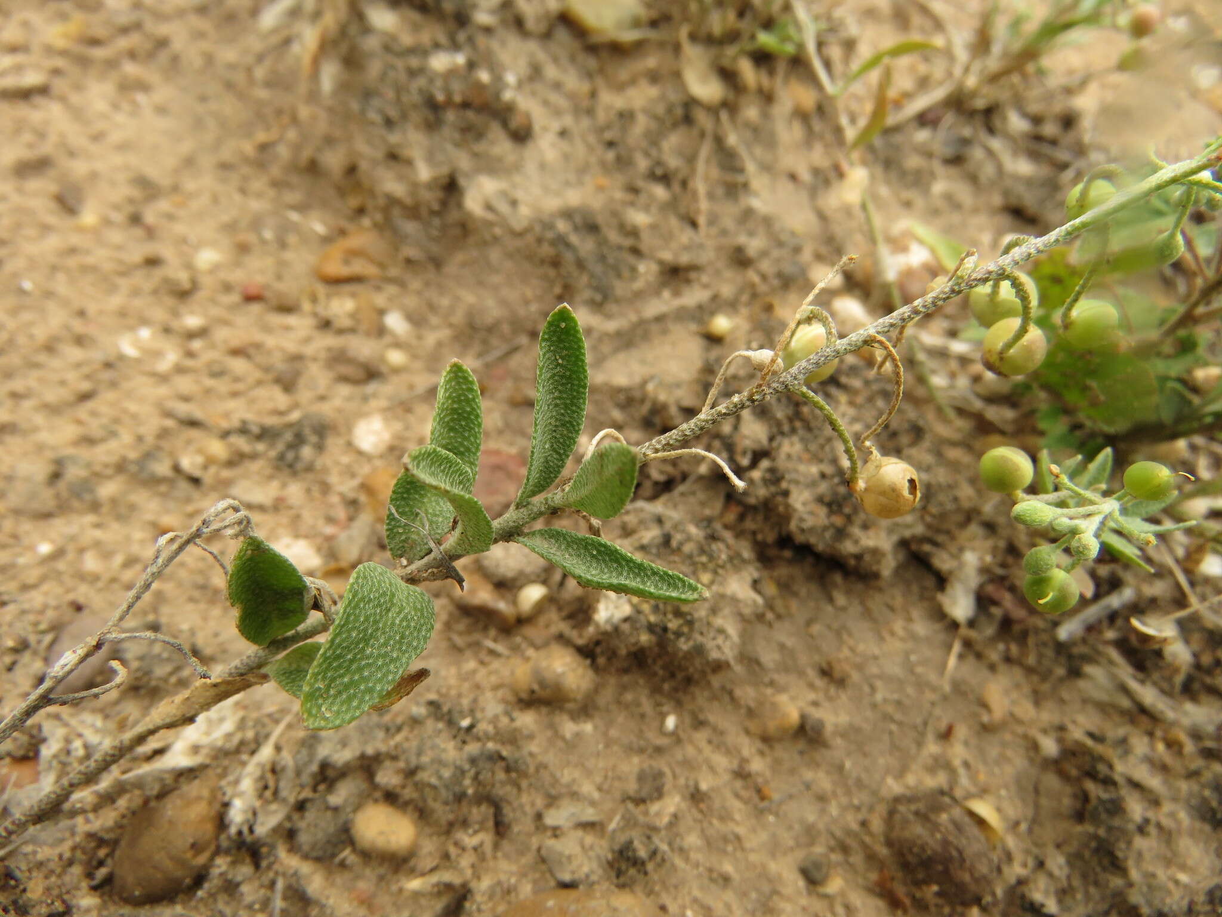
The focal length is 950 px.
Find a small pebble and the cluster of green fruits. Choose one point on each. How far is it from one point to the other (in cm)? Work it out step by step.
Small pebble: at (169, 843), depth ~ 7.9 cm
Cluster of green fruits: at (1078, 515), depth ~ 7.6 cm
Difference across the image ~ 7.9 cm
Depth difference = 7.9 - 7.6 = 0.3 cm
Distance = sqrt(difference across the image**2 + depth difference**2) = sqrt(7.9**2 + 0.3**2) = 7.9 cm
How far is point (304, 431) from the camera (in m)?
0.106
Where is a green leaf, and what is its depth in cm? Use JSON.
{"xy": [557, 401], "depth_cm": 7.3}
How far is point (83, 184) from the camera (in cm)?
11.6
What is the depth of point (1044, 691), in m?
0.097
